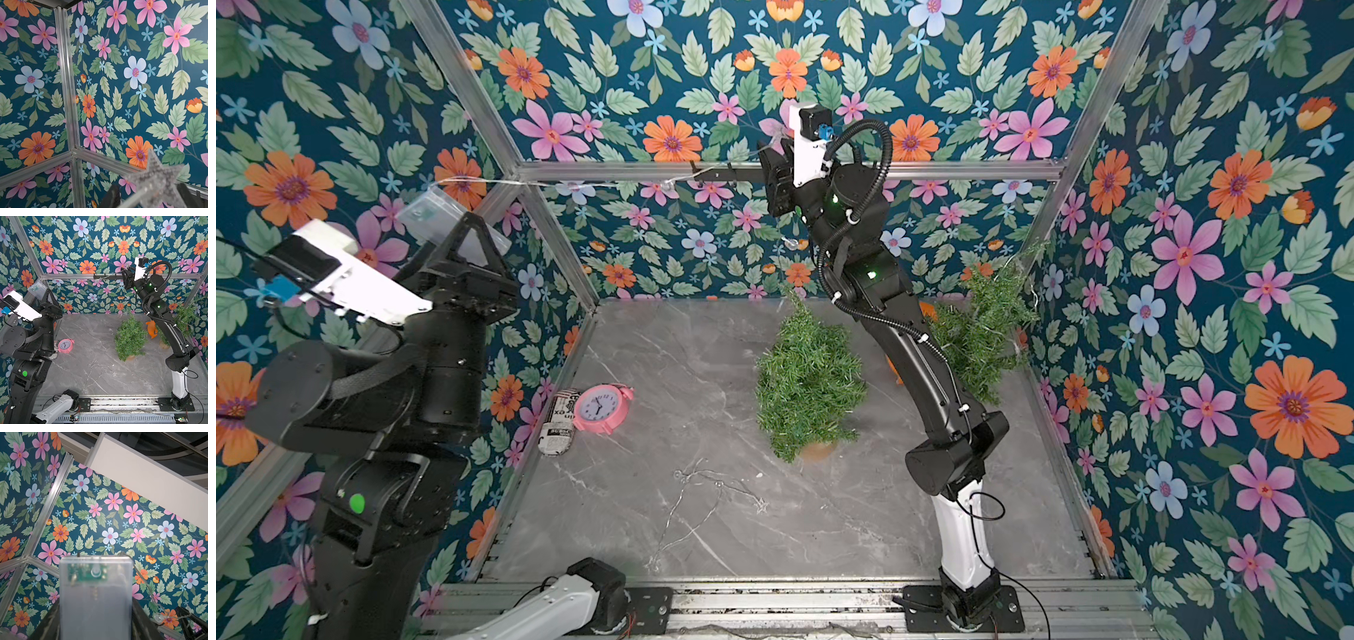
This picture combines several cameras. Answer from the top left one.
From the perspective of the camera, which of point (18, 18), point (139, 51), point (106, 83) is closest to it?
point (139, 51)

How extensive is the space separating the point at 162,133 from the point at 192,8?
0.948ft

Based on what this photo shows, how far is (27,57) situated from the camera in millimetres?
624

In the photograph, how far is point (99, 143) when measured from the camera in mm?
622

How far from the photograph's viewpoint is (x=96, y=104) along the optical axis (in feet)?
1.964

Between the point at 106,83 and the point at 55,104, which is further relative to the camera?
the point at 55,104

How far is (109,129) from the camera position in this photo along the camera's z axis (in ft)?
1.850

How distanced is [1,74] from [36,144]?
0.820 feet

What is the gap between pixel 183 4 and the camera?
1.023 feet

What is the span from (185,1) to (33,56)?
1.742ft

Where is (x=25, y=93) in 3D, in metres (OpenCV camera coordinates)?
(-0.259, -0.033, 0.629)

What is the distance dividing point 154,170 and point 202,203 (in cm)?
33.2

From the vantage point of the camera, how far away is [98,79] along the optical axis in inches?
22.50

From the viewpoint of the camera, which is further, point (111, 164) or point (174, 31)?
point (111, 164)

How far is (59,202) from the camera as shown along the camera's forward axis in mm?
742

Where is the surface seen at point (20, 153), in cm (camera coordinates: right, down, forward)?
(-27.6, 16.0, 63.3)

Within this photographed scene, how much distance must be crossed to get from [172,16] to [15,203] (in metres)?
0.744

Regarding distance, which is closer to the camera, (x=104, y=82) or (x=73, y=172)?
(x=104, y=82)

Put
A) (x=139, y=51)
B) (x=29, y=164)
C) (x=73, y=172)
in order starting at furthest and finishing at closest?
(x=73, y=172) → (x=29, y=164) → (x=139, y=51)

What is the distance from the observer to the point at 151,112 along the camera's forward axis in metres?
0.417

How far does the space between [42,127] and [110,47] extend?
389 millimetres

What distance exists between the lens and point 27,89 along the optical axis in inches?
24.87

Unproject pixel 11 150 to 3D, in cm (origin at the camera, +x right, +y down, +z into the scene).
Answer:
(-29.5, 14.4, 61.7)
